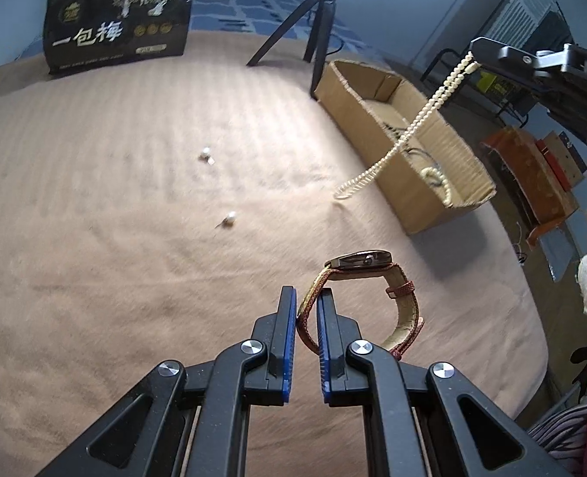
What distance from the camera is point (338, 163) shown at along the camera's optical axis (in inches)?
11.64

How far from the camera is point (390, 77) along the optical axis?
0.368 metres

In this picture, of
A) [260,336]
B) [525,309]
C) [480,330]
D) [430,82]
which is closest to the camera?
[260,336]

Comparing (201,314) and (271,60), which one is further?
(271,60)

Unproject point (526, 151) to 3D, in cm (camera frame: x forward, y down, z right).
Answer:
(105.8, -49.9, 136.3)

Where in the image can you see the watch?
[364,259]

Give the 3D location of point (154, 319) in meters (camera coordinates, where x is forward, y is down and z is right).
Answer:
(0.164, 0.058, -0.098)

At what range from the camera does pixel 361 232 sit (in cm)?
25.8

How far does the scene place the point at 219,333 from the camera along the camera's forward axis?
17.5cm

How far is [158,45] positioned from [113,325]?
37.7 centimetres

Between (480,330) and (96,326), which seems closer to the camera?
(96,326)

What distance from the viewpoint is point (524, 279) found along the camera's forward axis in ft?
1.135

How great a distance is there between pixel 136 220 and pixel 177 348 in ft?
0.346

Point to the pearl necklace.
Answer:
(412,127)

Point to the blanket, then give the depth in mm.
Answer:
(86, 214), 176 mm

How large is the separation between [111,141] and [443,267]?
391 mm

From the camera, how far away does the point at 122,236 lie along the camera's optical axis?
7.13 inches

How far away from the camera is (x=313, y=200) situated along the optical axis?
257mm

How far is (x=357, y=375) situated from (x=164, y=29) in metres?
0.442

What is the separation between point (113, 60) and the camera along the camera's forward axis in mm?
259
